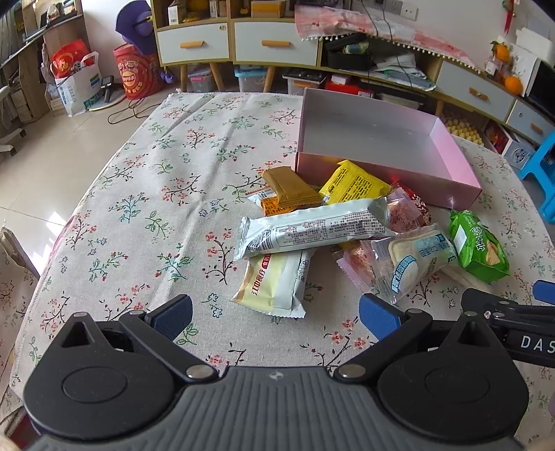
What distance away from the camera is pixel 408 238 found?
19.5cm

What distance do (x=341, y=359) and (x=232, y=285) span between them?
4.51 inches

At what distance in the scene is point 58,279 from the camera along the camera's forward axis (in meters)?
0.215

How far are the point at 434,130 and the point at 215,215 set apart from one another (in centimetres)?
40.5

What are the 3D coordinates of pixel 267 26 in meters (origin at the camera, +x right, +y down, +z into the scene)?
(-0.033, -0.858, 0.798)

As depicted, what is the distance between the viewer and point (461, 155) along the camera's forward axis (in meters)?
0.297

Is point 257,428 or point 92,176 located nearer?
point 257,428

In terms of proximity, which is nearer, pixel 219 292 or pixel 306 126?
pixel 219 292

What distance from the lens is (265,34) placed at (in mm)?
830

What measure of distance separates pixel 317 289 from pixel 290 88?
3.664ft

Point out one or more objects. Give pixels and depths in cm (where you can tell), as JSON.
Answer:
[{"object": "flowered cloth", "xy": [156, 208], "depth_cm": 27.5}, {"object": "clear bread packet", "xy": [412, 260]}, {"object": "cream packet", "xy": [273, 284], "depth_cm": 20.8}, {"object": "green chips packet", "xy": [475, 243], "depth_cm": 18.5}, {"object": "floor", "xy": [86, 142], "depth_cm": 98.1}, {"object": "long silver packet", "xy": [312, 229], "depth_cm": 20.4}]

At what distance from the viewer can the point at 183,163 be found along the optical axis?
32.2cm

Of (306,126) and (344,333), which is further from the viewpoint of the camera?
(306,126)

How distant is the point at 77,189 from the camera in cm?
79.3

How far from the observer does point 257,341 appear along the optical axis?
0.197m

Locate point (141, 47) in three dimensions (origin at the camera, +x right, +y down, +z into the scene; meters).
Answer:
(-0.674, -0.950, 0.906)

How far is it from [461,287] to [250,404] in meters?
0.277

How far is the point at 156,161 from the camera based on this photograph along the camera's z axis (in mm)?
321
